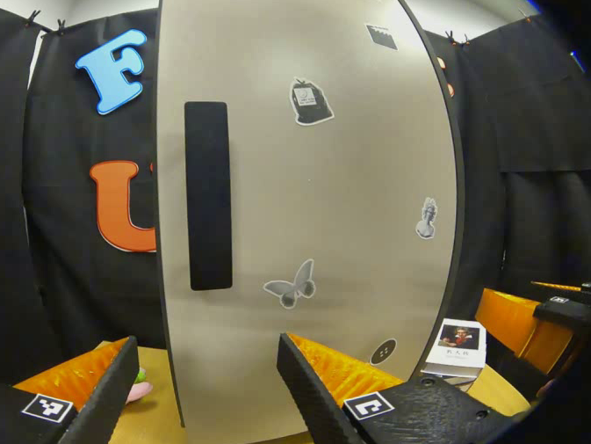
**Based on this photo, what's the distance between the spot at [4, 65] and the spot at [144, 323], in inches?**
About 39.7 in

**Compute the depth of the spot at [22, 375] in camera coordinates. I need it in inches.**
About 16.3 in

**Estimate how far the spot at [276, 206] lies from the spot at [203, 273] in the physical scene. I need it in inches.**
About 2.9 in

